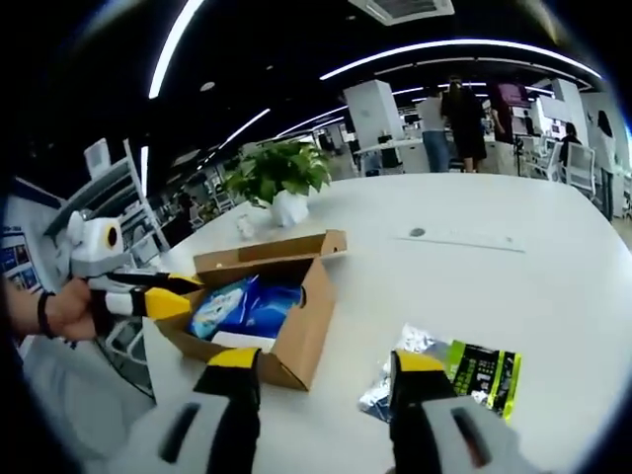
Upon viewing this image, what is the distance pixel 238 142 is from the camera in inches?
213.22

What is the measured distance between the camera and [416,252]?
1.215ft

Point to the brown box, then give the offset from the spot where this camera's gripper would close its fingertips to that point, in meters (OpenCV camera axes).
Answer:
[291, 316], offset (-0.043, 0.006, 0.069)

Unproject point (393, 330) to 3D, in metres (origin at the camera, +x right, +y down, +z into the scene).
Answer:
(0.089, 0.099, 0.245)

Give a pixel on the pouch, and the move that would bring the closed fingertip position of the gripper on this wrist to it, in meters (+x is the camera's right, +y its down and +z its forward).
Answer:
(465, 375), offset (0.136, 0.072, 0.024)

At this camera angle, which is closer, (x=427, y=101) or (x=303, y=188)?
(x=303, y=188)

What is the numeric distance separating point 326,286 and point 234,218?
3.774 ft

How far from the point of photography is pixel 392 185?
81.8cm

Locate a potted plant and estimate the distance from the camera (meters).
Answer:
(276, 178), 0.609 meters

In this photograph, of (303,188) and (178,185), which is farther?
(178,185)

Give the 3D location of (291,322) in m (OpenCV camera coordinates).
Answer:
(-0.032, 0.068, 0.195)

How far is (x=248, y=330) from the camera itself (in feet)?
0.81

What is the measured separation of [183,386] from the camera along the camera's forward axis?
0.23m

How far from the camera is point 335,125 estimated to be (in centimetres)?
535.9

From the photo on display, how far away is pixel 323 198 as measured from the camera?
92.5 centimetres

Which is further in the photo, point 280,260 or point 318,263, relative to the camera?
point 280,260

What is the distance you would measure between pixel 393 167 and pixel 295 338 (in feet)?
15.90

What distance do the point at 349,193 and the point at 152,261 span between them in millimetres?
1093

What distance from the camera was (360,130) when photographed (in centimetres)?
483.0

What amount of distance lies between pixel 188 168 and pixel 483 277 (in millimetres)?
6783
